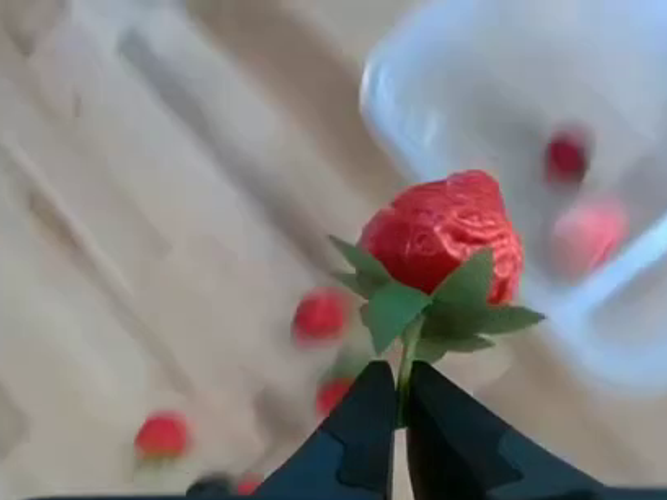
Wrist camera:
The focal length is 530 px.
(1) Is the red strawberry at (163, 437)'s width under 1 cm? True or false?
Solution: False.
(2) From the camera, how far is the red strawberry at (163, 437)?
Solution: Roughly 27.4 cm from the viewpoint.
